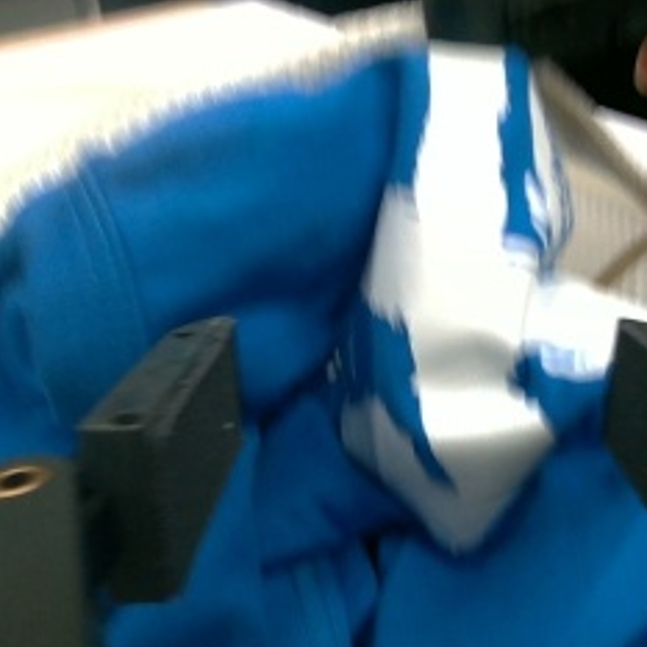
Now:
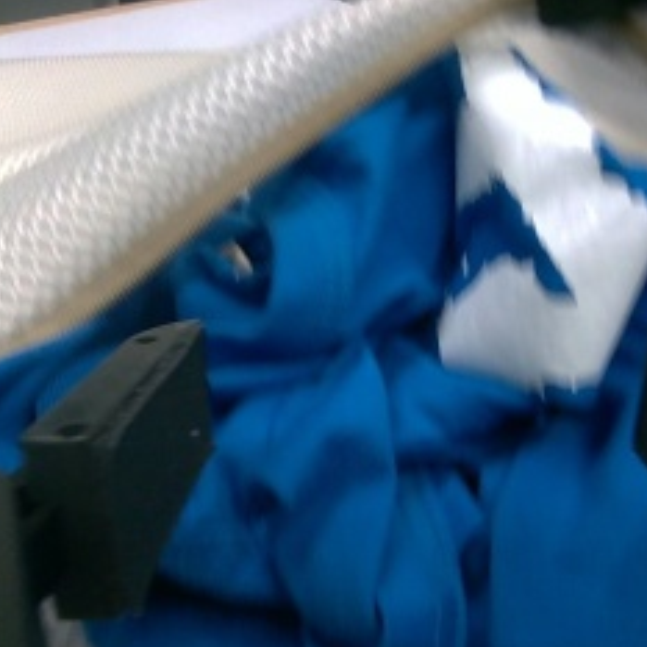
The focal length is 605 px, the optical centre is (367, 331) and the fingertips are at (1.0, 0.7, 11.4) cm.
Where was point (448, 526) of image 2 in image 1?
[343, 610]
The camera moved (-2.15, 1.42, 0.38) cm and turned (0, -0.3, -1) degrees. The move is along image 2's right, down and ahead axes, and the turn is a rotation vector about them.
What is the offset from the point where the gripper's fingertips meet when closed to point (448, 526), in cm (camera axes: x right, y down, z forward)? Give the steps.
Same point in image 1: (343, 610)
Lens distortion: small
Without the rotation = (343, 610) rotated by (0, 0.3, 1) degrees = (341, 610)
Disparity in x = 341 − 448 = -107 px
Pixels from centre = 341 − 367 = -26 px
Depth = (focal length × move right − pixels from centre × move ahead) ÷ disparity = (605 × (-2.15) − (-26) × 0.38) ÷ (-107) = (-1300.75 − (-9.88)) ÷ (-107) = -1290.87 ÷ (-107) = 12.1 cm
Right of the camera = (x − centre x) × depth ÷ focal length = (448 − 367) × 12.1 ÷ 605 = 1.6 cm
Down from the camera = (y − centre y) × depth ÷ focal length = (526 − 331) × 12.1 ÷ 605 = 3.9 cm
Offset = (right, down, depth) − fingertips = (1.6, 3.9, 12.1) − (1.0, 0.7, 11.4) = (0.6, 3.2, 0.7) cm
Between the fingers? no
